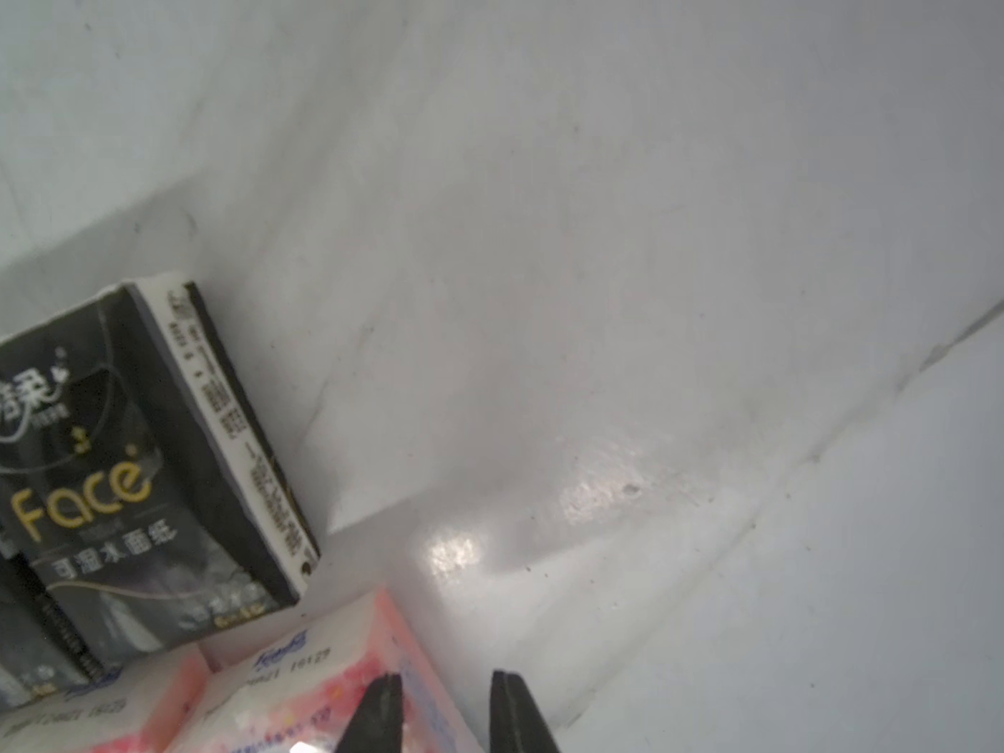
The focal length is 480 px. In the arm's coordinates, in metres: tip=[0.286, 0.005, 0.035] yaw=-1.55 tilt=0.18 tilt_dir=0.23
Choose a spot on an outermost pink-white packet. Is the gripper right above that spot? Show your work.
Outermost pink-white packet: pixel (298, 712)
Spot straight below the gripper: (454, 619)
Offset right in the picture ≈ -0.030 m
Offset up in the picture ≈ -0.001 m
Picture right, in the arm's axes = (cos(yaw), sin(yaw)) = (cos(-1.55), sin(-1.55)) = (0.021, -1.000)
Picture up, in the arm's axes = (-sin(yaw), cos(yaw)) = (1.000, 0.021)
Move = offset right × picture right + offset up × picture up = -0.030 × (0.021, -1.000) + (-0.001) × (1.000, 0.021) = (-0.002, 0.030) m
Target = tip + move = (0.286, 0.005) + (-0.002, 0.030) = (0.284, 0.035) m
Distance to move = √((-0.002)² + 0.030²) = 0.030 m
Lined up (within 0.02 m)? 0.030 ≥ 0.02, so no
